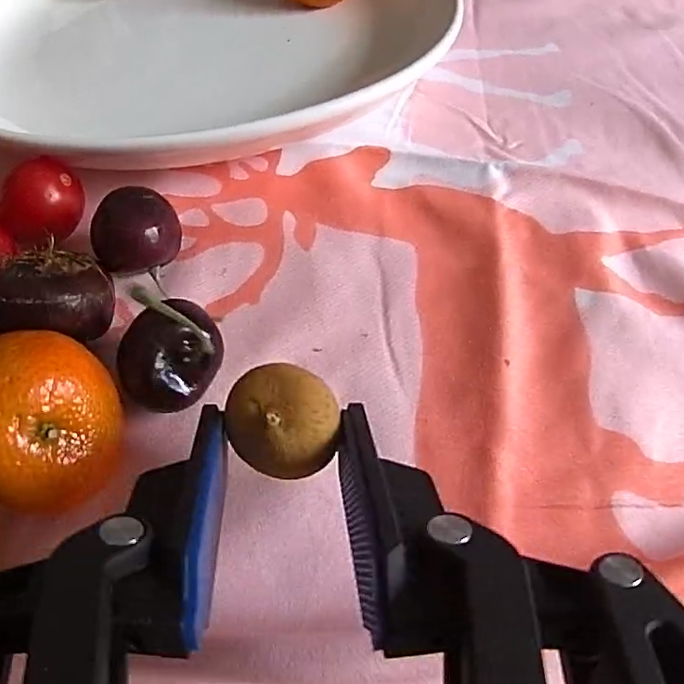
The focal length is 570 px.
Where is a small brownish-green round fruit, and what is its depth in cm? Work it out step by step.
Location: (281, 432)
Endpoints: (223, 409), (339, 431)
Size in the image = √((339 − 223)² + (431 − 409)²) = 118 px
Physical size ≈ 2.4 cm
Depth = focal length × physical size ÷ size in the image = 570 × 2.4 ÷ 118 = 11.6 cm
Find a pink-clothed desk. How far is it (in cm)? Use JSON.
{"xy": [618, 191], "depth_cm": 19.7}
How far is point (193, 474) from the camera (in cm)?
9.2
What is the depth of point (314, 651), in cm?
11.0
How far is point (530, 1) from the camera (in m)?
0.295
